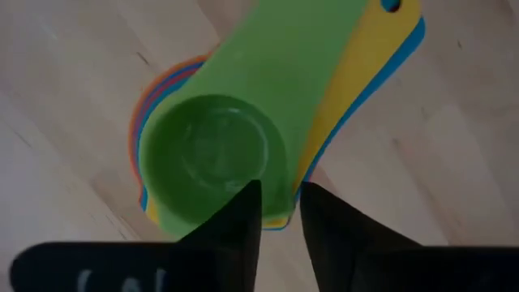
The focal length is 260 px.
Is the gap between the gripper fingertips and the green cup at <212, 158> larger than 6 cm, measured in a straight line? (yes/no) no
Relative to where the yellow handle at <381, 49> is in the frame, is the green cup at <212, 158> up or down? down
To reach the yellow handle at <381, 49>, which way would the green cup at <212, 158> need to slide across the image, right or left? right
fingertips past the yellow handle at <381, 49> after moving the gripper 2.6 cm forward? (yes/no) yes
